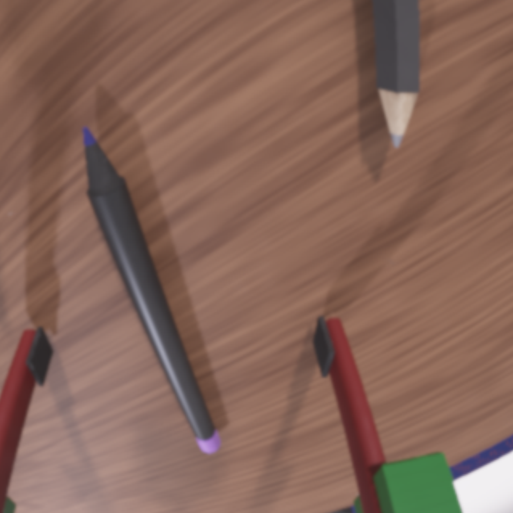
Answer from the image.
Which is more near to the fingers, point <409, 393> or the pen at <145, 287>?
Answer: The pen at <145, 287>.
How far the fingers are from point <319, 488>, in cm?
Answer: Around 19.5 centimetres.
